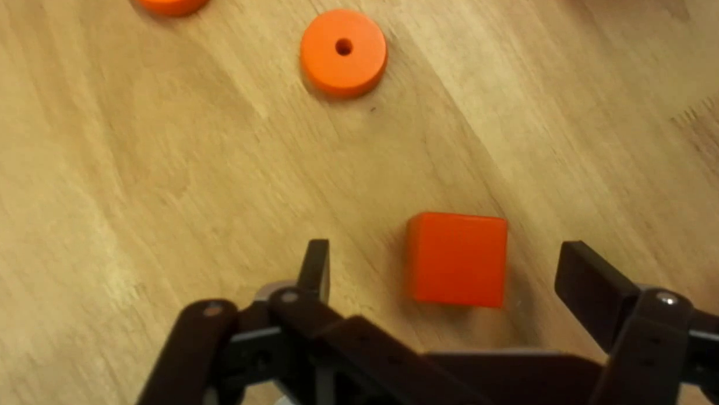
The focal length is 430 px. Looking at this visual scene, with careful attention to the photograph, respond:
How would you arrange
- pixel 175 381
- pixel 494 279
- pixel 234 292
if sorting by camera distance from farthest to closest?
pixel 234 292 → pixel 494 279 → pixel 175 381

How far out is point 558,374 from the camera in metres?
0.09

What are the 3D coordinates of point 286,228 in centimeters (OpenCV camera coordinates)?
(-3.1, 1.1, 18.0)

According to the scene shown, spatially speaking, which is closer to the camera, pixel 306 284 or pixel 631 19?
pixel 306 284

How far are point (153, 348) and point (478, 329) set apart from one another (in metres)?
0.13

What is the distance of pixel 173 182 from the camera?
18.1 centimetres

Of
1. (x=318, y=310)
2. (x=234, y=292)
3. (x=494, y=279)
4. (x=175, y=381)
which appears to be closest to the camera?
(x=175, y=381)

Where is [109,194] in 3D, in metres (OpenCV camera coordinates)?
(-0.104, -0.004, 0.179)

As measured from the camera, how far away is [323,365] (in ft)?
0.31

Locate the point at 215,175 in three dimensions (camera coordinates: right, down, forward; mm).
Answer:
(-61, -11, 182)

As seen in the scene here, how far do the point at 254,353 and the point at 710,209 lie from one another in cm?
20.0

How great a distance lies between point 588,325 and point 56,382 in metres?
0.20

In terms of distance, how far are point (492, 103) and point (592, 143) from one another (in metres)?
0.05

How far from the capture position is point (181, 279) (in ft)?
0.58

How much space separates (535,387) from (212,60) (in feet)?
0.57

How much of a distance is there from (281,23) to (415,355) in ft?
0.52

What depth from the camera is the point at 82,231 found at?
17.7 centimetres

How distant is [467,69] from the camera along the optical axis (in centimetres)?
19.1

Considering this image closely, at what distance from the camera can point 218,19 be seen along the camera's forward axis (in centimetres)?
18.9

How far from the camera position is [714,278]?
0.604 ft

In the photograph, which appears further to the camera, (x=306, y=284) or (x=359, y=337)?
(x=306, y=284)

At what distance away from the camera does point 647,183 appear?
0.616 ft

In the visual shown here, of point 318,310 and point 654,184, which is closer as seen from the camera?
point 318,310
